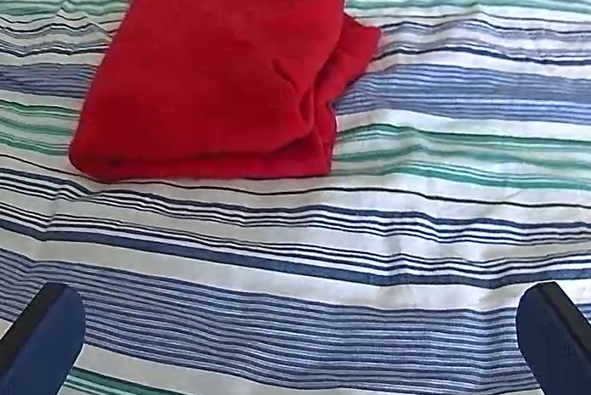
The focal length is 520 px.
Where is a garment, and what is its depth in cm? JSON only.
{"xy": [218, 85], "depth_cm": 35.2}
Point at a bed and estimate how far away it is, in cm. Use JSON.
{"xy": [544, 106], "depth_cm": 35.7}
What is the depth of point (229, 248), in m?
0.295
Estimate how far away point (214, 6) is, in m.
0.421
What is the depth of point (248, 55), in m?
0.360
